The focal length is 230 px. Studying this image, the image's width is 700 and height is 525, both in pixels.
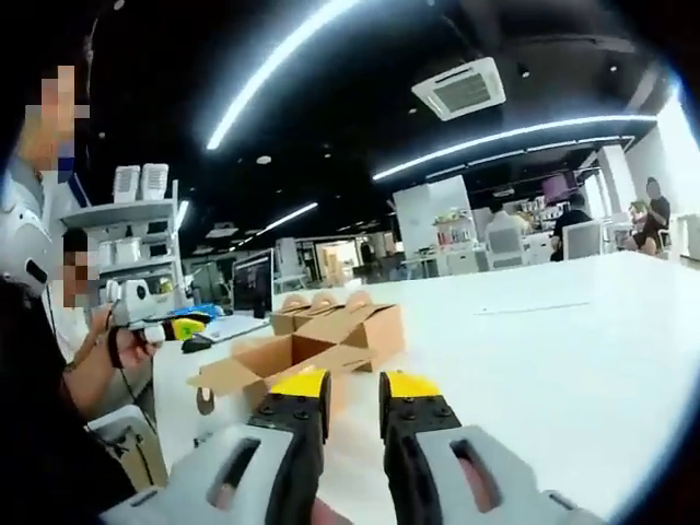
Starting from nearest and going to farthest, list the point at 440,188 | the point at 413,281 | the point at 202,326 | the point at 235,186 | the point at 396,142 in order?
1. the point at 202,326
2. the point at 413,281
3. the point at 396,142
4. the point at 235,186
5. the point at 440,188

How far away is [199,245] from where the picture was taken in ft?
15.932

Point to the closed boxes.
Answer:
(328, 319)

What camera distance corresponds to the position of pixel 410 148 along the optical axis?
330.5 cm

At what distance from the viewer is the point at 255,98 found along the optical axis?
173.8 centimetres

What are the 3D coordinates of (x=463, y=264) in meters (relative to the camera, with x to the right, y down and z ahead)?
(1.499, -0.002, 2.967)

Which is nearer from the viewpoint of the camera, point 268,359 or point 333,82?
point 268,359

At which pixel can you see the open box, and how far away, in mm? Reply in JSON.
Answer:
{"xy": [268, 361], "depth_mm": 275}

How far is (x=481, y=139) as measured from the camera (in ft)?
9.758

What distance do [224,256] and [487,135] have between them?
6.239 metres

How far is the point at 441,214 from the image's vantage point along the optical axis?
3961 mm

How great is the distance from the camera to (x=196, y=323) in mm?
250

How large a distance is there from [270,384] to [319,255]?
5072mm

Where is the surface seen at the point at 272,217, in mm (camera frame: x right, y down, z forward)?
(-1973, -1129, 5195)

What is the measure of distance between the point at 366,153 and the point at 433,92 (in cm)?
172.2

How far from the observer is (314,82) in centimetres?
171.0

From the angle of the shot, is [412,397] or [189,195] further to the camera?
[189,195]

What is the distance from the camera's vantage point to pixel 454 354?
12.23 inches

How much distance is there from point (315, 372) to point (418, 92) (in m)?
2.542
